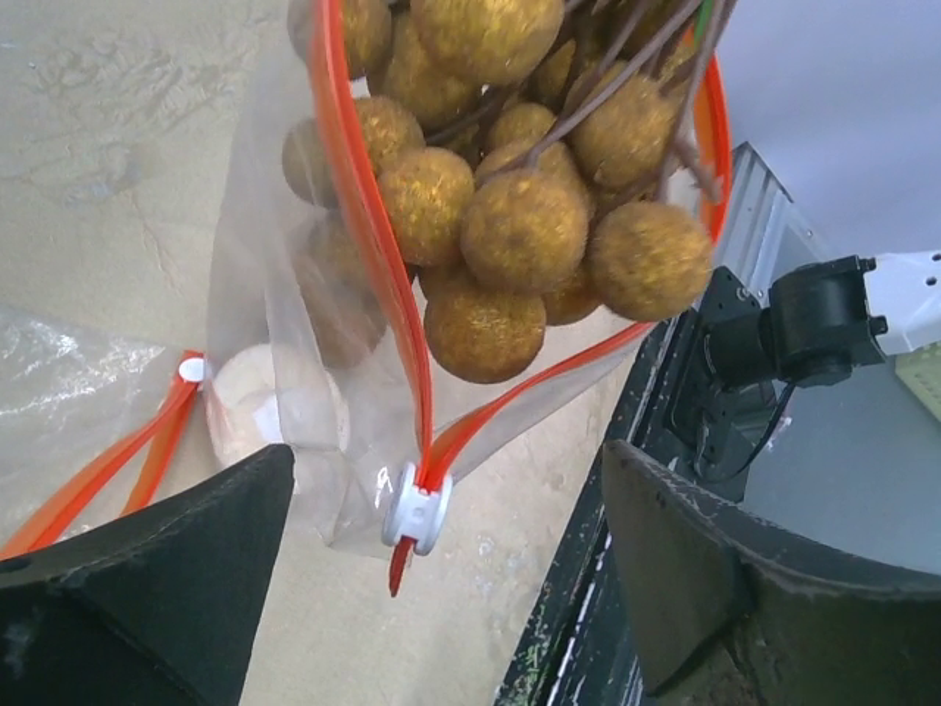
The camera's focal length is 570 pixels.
Could you work out how far sideways the hand needs to shift to line up with the bag at pixel 86,400? Write numbers in words. Left eighteen centimetres
Find the distance between the bag at pixel 86,400 and the camera. Write numbers in words. Twenty-seven centimetres
